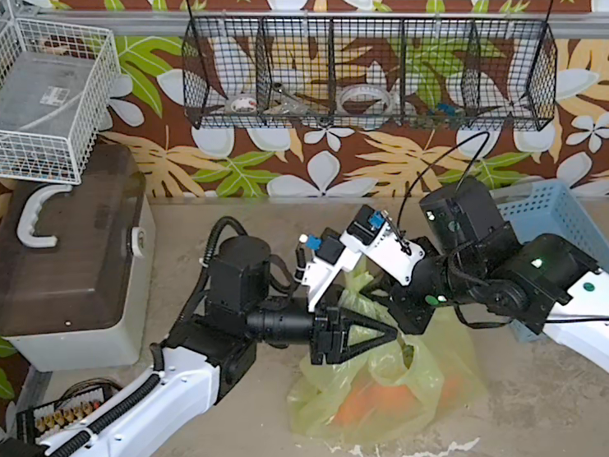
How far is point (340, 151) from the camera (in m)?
1.179
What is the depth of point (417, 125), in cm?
95.7
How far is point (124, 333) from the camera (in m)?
0.908
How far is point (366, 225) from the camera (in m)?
0.640
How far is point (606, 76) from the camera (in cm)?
104.6
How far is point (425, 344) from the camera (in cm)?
75.6
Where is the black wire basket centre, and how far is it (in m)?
(334, 62), 0.987 m
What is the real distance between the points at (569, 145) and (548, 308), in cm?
73.4
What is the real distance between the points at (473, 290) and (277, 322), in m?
0.237
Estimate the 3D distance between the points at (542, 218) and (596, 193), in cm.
16.2
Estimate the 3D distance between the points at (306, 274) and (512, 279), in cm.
25.2
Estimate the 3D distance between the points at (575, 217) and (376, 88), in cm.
45.0
